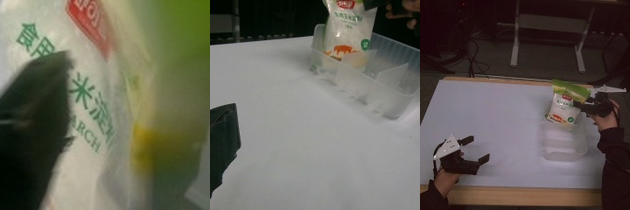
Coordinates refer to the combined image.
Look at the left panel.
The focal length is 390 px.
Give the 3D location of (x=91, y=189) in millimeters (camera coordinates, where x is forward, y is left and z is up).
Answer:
(139, 4, -29)

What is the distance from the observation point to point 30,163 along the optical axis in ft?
0.250

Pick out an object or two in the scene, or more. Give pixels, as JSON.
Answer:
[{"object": "bag", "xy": [120, 55]}]

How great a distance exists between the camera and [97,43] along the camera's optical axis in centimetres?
12.3

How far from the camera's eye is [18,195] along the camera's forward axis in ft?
0.256

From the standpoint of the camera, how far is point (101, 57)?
0.125 m

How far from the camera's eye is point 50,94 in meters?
0.086

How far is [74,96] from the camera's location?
13.6 centimetres

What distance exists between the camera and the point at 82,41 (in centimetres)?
13.8

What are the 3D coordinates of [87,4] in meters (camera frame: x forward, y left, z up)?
(0.129, 0.006, 0.034)

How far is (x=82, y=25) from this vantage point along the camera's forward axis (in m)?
0.136

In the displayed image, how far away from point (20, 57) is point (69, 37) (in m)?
0.029
